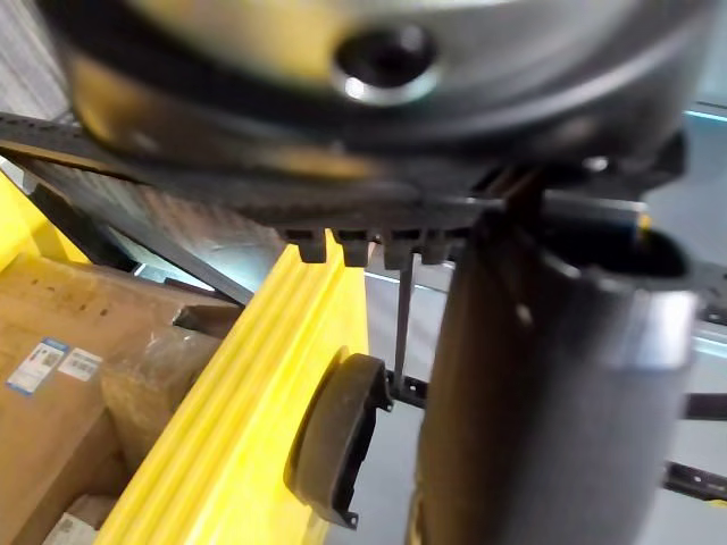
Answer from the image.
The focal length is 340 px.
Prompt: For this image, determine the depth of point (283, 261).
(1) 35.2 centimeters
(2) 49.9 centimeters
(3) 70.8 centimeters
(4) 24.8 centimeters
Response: (4) 24.8 centimeters

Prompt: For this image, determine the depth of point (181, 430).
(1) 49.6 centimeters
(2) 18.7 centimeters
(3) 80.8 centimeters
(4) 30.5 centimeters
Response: (2) 18.7 centimeters

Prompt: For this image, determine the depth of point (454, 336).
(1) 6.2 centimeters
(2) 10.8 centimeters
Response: (1) 6.2 centimeters

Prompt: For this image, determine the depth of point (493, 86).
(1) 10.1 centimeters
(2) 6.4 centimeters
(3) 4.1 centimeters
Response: (3) 4.1 centimeters

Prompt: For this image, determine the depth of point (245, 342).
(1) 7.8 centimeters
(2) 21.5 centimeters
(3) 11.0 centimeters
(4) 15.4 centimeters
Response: (2) 21.5 centimeters

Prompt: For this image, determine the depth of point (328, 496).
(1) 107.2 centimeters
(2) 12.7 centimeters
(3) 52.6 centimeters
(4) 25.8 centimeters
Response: (4) 25.8 centimeters

